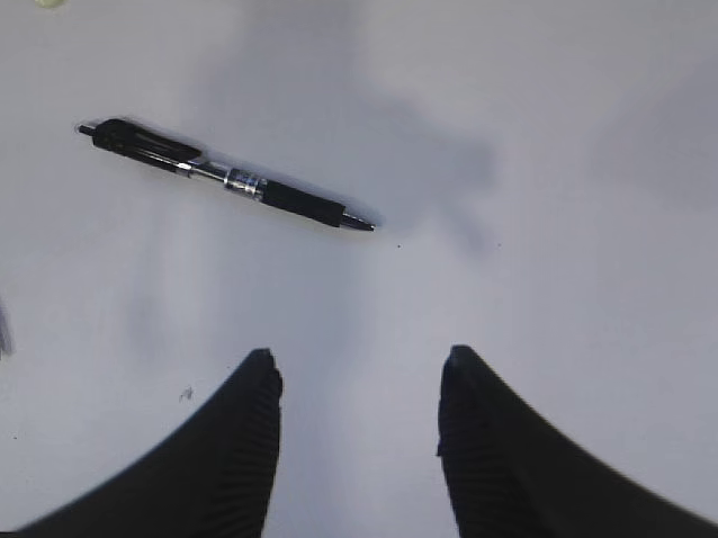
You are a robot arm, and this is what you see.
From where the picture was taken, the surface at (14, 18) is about 0.266 m away.
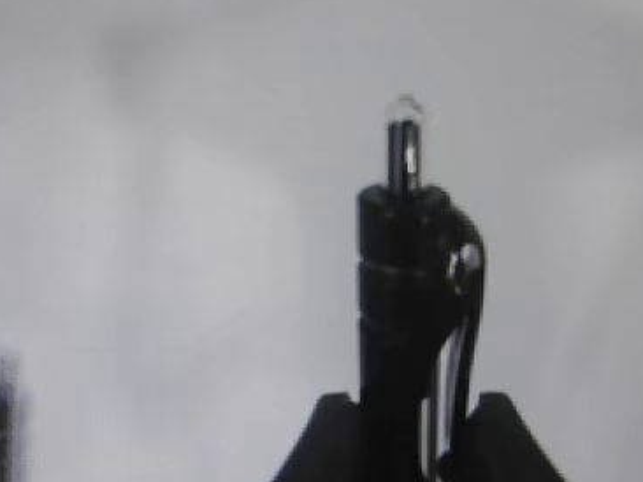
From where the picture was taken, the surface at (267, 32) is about 0.233 m away.
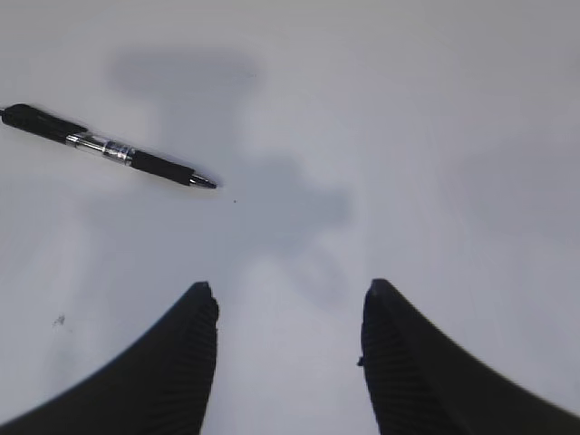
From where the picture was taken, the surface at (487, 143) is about 0.304 m away.
